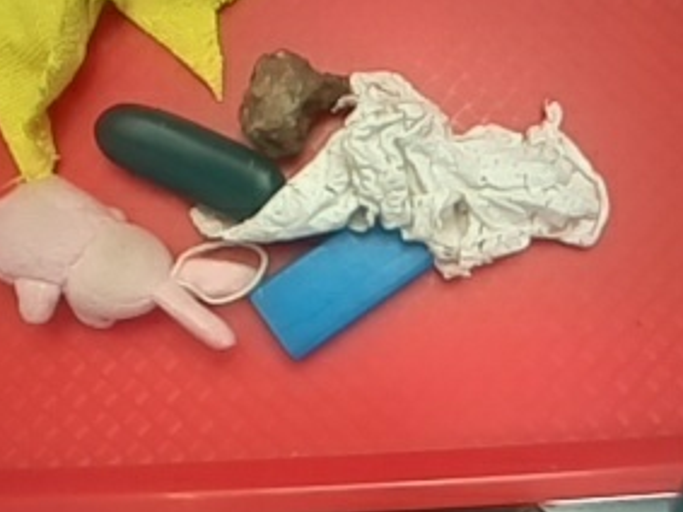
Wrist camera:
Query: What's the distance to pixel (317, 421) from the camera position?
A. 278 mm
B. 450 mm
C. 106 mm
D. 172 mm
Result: A
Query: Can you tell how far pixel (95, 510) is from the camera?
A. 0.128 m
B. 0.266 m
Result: B
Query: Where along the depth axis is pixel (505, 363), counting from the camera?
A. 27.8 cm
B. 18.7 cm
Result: A
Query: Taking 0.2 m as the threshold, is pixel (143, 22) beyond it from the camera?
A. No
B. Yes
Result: B
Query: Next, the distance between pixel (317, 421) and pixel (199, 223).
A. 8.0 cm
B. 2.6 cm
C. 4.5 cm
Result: A
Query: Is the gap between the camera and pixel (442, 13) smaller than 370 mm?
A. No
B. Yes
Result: B
